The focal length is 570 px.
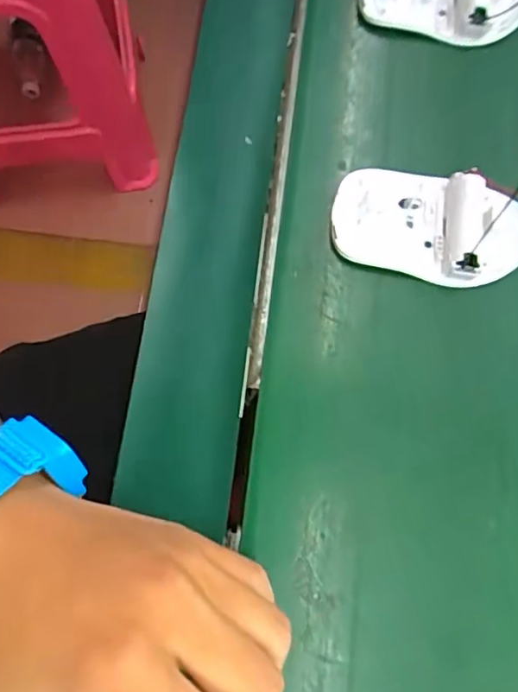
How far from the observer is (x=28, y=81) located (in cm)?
119.9

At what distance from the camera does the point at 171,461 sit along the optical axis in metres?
0.260

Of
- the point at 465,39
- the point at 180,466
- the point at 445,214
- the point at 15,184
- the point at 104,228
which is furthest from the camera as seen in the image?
the point at 104,228

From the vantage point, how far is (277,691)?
0.182 meters

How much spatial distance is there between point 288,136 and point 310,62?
53mm

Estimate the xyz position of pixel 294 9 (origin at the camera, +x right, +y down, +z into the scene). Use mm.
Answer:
(21, -196, 325)

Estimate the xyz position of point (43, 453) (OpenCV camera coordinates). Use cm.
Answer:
(-7.7, 3.8, 20.5)

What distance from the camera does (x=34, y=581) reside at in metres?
0.174

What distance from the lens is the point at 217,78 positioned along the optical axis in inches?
12.14

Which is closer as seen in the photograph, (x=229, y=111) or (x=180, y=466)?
(x=180, y=466)

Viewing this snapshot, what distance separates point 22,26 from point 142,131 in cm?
42.1

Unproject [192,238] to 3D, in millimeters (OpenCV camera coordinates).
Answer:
(-32, -52, 270)

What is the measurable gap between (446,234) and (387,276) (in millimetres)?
37

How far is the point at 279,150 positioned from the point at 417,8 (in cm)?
12.8

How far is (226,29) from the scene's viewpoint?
0.323 meters

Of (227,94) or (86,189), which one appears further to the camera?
(86,189)

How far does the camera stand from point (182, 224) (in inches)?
10.72

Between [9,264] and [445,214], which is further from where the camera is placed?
[9,264]

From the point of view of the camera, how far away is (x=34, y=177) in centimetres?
111.1

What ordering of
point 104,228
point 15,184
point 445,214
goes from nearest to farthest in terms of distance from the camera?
1. point 445,214
2. point 15,184
3. point 104,228

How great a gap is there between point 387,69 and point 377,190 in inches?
3.71

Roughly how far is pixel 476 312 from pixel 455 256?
3.1 cm

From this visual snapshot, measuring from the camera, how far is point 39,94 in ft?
3.961
